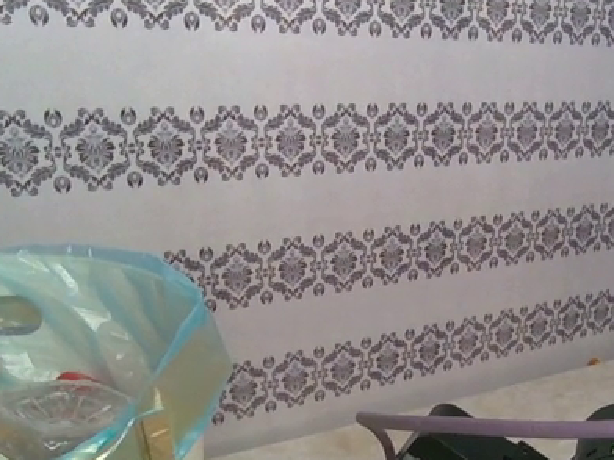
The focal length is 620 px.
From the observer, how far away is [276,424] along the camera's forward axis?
2.303ft

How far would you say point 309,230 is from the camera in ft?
2.15

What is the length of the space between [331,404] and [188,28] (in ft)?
1.42

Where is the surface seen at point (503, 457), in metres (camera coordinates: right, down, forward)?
(0.104, 0.120, 0.308)

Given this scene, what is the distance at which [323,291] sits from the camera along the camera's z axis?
68.1 cm

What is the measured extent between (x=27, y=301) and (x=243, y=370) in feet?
0.99

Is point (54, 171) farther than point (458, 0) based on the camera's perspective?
No

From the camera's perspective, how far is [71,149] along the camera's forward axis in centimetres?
55.3

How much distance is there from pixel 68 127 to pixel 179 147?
0.306 feet

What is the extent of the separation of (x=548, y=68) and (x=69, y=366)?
23.60 inches

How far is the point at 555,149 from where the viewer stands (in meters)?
0.75

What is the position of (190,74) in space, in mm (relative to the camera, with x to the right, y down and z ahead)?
(-102, -137, 573)

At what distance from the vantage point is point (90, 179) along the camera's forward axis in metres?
0.56

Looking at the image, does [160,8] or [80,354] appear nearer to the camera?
[80,354]

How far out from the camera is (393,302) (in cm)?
72.0

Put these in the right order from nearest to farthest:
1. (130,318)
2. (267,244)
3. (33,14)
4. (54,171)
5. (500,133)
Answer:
1. (130,318)
2. (33,14)
3. (54,171)
4. (267,244)
5. (500,133)

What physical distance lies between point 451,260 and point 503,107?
18.8cm

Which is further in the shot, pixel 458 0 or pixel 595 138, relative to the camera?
pixel 595 138

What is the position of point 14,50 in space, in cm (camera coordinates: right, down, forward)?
(-22.8, -14.0, 52.0)

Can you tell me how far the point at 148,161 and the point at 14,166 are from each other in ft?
0.35

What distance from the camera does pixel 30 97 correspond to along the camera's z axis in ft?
1.75

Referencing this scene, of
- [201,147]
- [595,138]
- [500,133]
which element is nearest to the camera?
[201,147]

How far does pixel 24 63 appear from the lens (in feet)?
1.72
